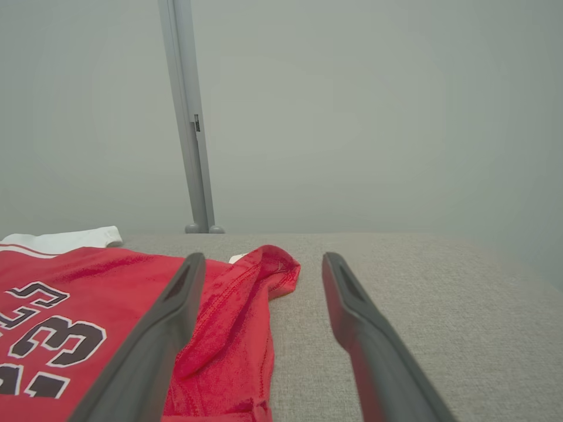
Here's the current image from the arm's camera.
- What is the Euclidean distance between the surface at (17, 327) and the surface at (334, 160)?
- 60.4 centimeters
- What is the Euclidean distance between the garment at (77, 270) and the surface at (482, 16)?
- 76.5 centimeters
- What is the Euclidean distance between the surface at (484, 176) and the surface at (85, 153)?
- 92.4 centimeters
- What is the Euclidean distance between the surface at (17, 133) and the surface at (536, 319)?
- 99.4 centimeters
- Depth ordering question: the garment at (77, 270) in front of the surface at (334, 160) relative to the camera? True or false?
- true
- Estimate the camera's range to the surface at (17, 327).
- 22.1 centimeters
